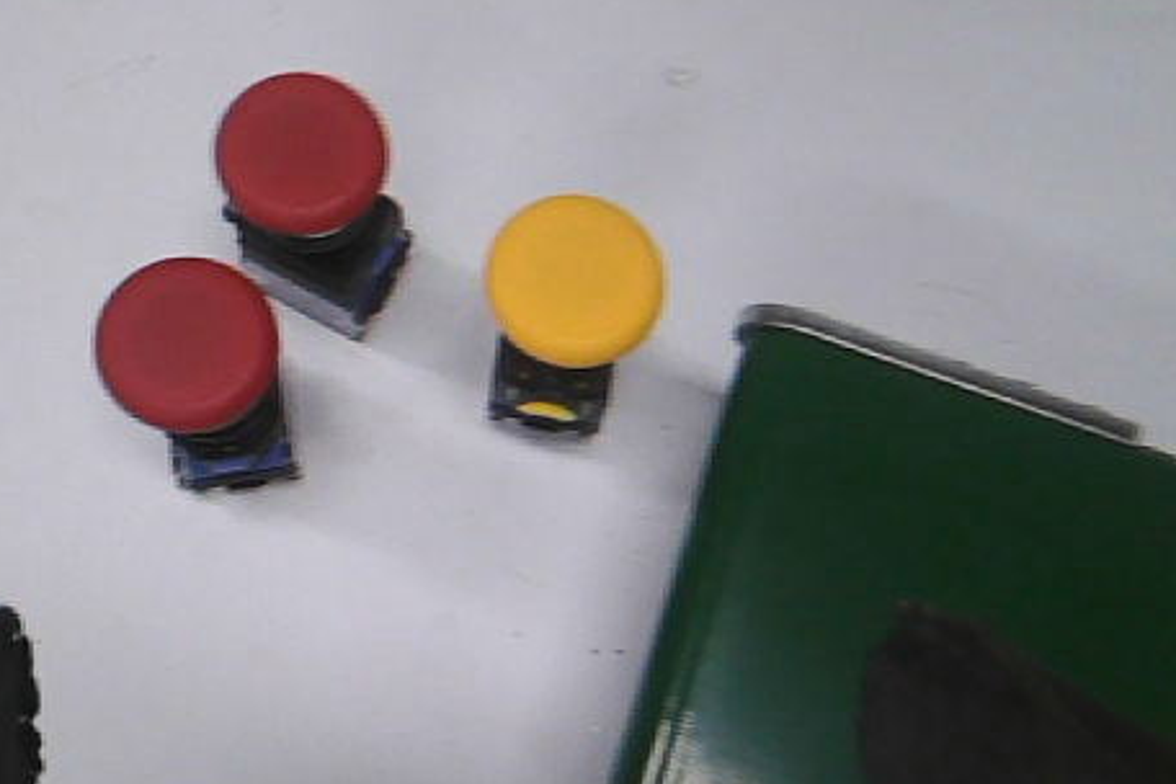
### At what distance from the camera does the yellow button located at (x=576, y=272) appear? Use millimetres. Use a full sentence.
The distance between the lens and the yellow button located at (x=576, y=272) is 267 millimetres.

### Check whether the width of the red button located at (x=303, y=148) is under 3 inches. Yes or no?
Yes.

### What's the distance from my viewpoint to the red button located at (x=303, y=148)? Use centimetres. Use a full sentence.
The depth of the red button located at (x=303, y=148) is 27.5 centimetres.

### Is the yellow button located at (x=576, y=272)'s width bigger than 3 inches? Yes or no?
No.

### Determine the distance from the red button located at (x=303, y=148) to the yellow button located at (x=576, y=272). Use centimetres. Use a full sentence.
The segment joining the red button located at (x=303, y=148) and the yellow button located at (x=576, y=272) has a length of 6.6 centimetres.

